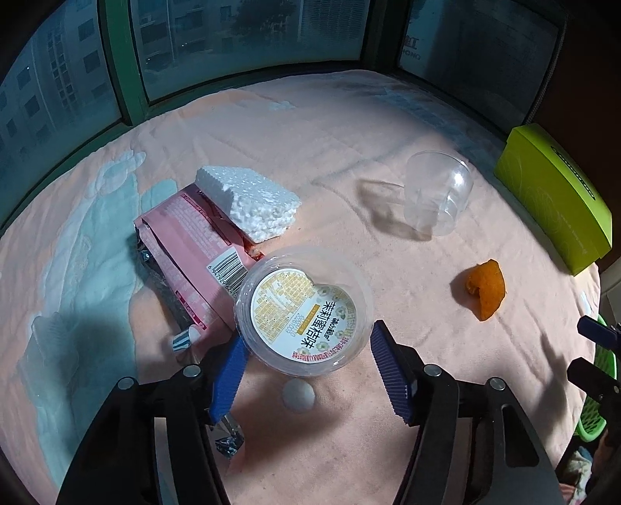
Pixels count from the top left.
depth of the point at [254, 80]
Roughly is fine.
Close to 37 cm.
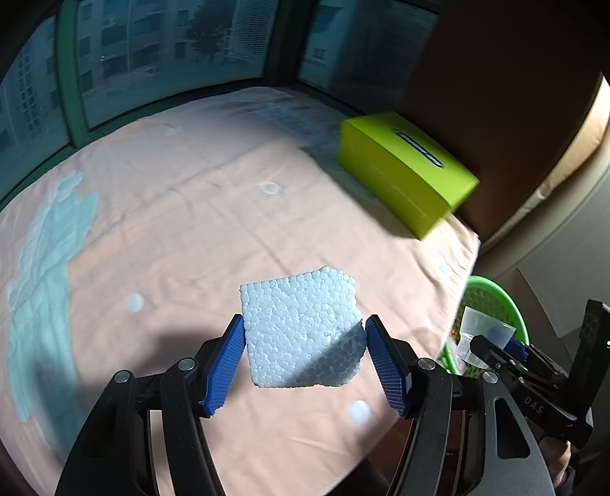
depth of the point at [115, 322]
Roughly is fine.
Close to 18 cm.
